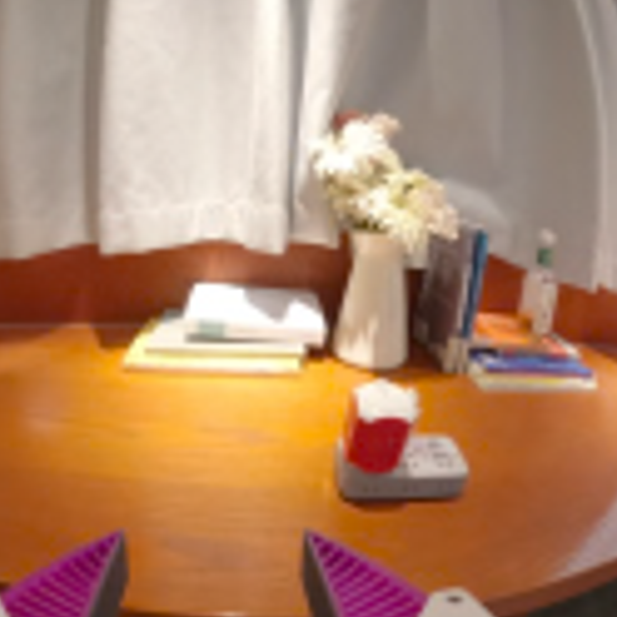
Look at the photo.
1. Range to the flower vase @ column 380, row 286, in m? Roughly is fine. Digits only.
0.67
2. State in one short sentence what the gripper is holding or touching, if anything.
The gripper isn't holding or touching anything.
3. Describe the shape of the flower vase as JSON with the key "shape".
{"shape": "tall and tapered, narrower at the top than at the base"}
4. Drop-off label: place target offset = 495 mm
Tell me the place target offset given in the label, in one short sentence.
The place target offset is 495 mm.
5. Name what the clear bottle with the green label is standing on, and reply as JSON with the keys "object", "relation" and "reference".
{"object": "bottle", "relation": "on", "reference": "stack of books"}
